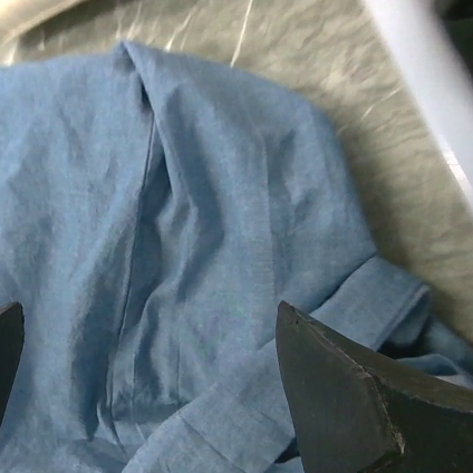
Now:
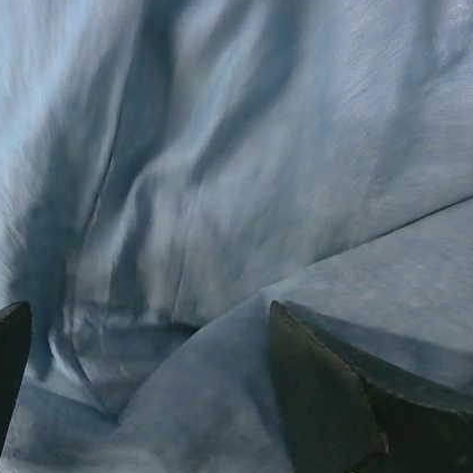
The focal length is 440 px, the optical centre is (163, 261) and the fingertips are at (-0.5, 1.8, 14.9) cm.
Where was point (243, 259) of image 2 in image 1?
[215, 348]
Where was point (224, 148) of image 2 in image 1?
[194, 279]
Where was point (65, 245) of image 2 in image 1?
[107, 342]
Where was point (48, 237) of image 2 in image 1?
[96, 335]
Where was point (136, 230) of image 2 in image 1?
[149, 332]
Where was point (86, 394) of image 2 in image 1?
[118, 450]
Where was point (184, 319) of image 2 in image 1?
[187, 395]
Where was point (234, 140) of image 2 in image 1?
[198, 274]
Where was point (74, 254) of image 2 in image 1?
[112, 349]
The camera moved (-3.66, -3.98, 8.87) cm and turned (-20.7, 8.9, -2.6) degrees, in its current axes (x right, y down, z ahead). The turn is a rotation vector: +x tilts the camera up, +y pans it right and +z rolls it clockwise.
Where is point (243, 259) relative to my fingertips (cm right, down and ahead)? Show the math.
Match in image 1: (215, 348)
Lens distortion: small
Without the rotation = (215, 348) rotated by (20.7, -8.9, 2.6) degrees = (145, 188)
Disparity in x = 145 − 243 = -98 px
Pixels from centre = 145 − 163 = -18 px
Depth = (focal length × move right − pixels from centre × move ahead) ÷ disparity = (440 × (-3.66) − (-18) × 8.87) ÷ (-98) = (-1610.4 − (-159.66)) ÷ (-98) = -1450.74 ÷ (-98) = 14.8 cm
Right of the camera = (x − centre x) × depth ÷ focal length = (243 − 163) × 14.8 ÷ 440 = 2.7 cm
Down from the camera = (y − centre y) × depth ÷ focal length = (259 − 261) × 14.8 ÷ 440 = -0.1 cm
From the fingertips = (right, down, depth) − fingertips = (2.7, -0.1, 14.8) − (-0.5, 1.8, 14.9) = (3.2, -1.9, -0.1) cm
Would closing now pinch that exact spot? maybe
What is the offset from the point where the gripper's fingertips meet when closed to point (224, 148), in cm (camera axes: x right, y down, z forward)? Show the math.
Match in image 1: (194, 279)
Lens distortion: small
Without the rotation = (194, 279) rotated by (20.7, -8.9, 2.6) degrees = (127, 115)
Disparity in x = 127 − 224 = -97 px
Pixels from centre = 127 − 163 = -36 px
Depth = (focal length × move right − pixels from centre × move ahead) ÷ disparity = (440 × (-3.66) − (-36) × 8.87) ÷ (-97) = (-1610.4 − (-319.32)) ÷ (-97) = -1291.08 ÷ (-97) = 13.3 cm
Right of the camera = (x − centre x) × depth ÷ focal length = (224 − 163) × 13.3 ÷ 440 = 1.8 cm
Down from the camera = (y − centre y) × depth ÷ focal length = (148 − 261) × 13.3 ÷ 440 = -3.4 cm
From the fingertips = (right, down, depth) − fingertips = (1.8, -3.4, 13.3) − (-0.5, 1.8, 14.9) = (2.3, -5.2, -1.6) cm
Would closing now pinch that exact spot? no
